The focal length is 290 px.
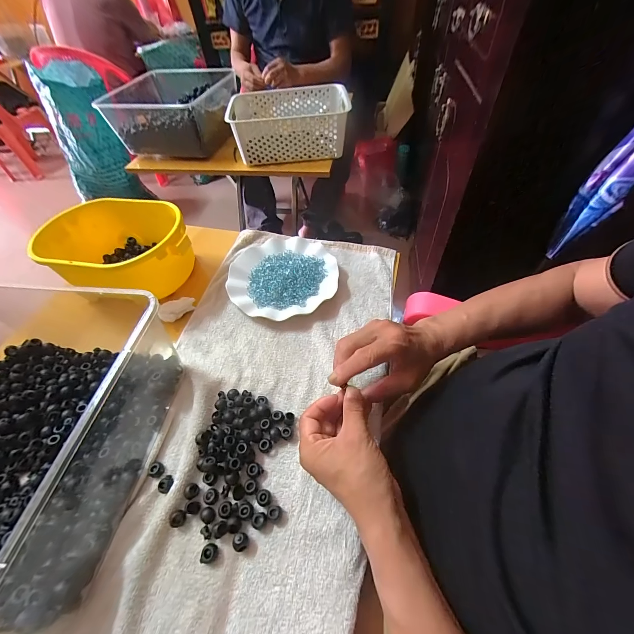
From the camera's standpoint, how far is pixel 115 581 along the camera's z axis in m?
0.28

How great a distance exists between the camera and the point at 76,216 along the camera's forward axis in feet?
1.65

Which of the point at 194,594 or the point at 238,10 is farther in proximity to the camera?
the point at 238,10

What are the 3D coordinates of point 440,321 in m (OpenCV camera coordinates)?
(0.154, 0.006, 0.362)

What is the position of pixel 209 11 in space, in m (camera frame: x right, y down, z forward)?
(-0.496, -1.409, 1.335)

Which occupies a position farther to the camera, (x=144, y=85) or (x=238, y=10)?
(x=238, y=10)

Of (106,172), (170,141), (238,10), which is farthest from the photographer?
(106,172)

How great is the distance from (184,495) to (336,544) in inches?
6.56

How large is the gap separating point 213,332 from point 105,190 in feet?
4.45

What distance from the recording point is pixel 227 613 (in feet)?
0.86

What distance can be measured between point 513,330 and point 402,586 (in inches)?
11.80

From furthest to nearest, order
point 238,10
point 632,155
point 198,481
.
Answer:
point 238,10 > point 632,155 > point 198,481

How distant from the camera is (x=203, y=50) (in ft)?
4.83

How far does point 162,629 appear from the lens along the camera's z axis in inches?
10.25

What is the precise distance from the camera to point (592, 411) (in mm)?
197

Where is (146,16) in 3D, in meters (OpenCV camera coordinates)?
(-1.125, -1.989, 1.911)

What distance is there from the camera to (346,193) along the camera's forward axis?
151.0 centimetres

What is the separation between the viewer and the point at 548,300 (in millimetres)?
363

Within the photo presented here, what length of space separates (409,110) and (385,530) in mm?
1932

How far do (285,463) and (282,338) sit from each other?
0.17m

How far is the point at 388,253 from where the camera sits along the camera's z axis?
0.53 metres

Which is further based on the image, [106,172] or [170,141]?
[106,172]

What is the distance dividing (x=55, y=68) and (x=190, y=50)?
1.892ft
